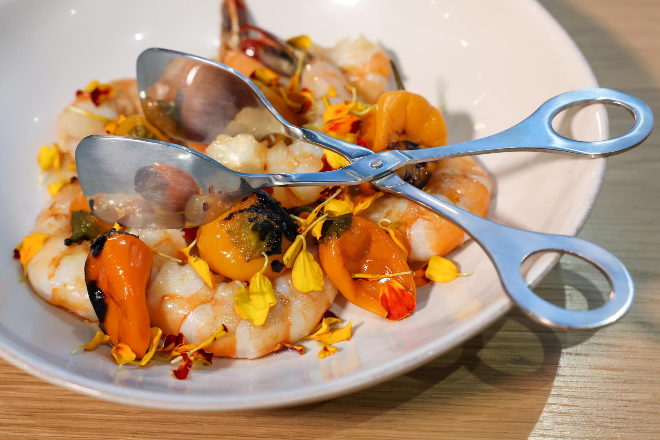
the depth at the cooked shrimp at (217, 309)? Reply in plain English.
Maybe 9 inches.
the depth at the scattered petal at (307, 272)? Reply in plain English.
Maybe 9 inches.
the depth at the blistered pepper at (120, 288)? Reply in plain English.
Maybe 8 inches.
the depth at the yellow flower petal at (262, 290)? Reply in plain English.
Maybe 8 inches.
